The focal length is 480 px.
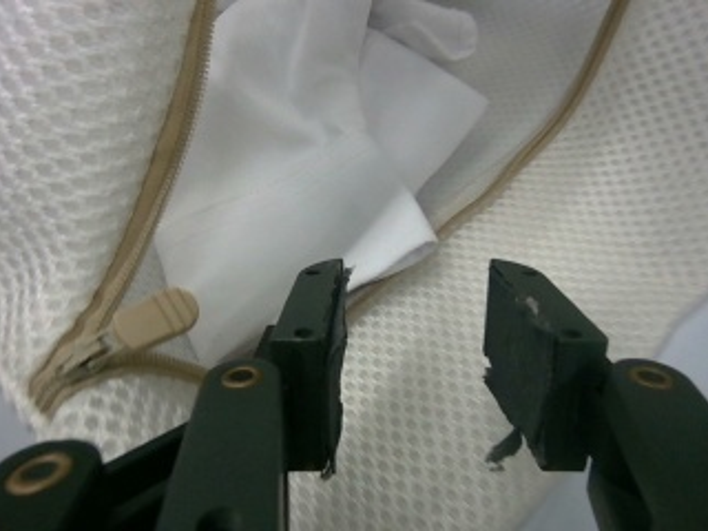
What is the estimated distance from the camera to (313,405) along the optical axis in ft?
0.24

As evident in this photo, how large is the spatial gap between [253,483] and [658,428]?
0.05 m

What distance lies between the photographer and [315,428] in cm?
7.5

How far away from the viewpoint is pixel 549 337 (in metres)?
0.07

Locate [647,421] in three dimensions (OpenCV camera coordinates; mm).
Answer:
(34, 18, 54)

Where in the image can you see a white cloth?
[286, 167]

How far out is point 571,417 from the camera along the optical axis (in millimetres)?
70

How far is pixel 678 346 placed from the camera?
0.13 meters

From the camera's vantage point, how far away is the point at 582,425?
0.07 metres

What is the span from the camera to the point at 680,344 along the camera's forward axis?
0.414ft

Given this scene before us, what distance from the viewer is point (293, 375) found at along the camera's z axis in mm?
74

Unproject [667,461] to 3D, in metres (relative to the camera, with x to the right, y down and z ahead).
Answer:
(0.033, 0.021, 0.048)

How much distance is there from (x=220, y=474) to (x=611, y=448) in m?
0.05
